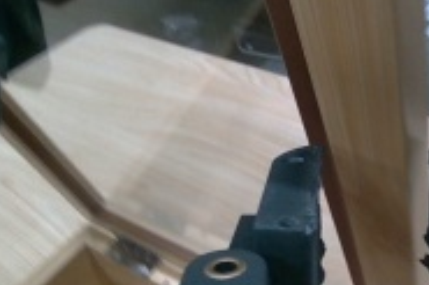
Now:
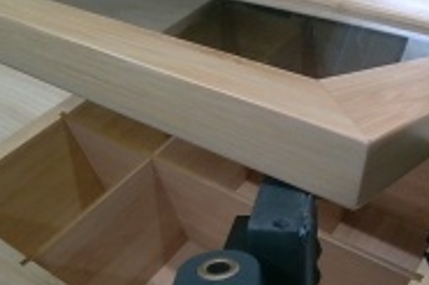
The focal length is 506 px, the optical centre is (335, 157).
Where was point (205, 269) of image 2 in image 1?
on the gripper
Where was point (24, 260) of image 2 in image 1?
out of view
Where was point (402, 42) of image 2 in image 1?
out of view
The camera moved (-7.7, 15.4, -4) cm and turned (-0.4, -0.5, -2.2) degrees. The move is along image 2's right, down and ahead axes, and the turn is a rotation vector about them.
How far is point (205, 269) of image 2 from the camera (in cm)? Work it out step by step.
Match in image 1: it moves with the camera, so can't triangulate
Estimated depth ≈ 6.8 cm
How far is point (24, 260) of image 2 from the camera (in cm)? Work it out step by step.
Match in image 1: out of view, so can't triangulate
Estimated depth ≈ 20.0 cm
